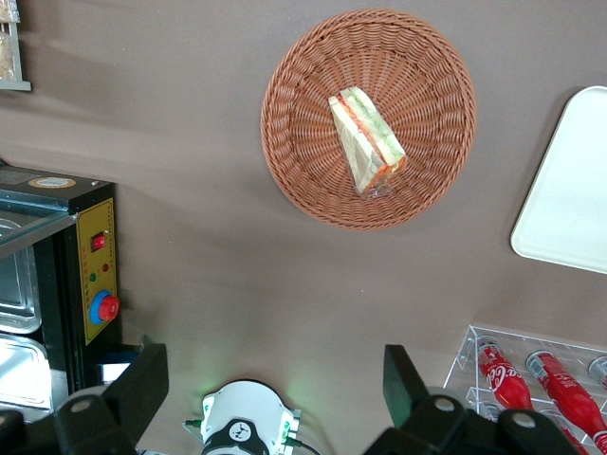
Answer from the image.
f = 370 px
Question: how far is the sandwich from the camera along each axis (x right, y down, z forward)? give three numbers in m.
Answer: [0.077, -0.111, 0.459]

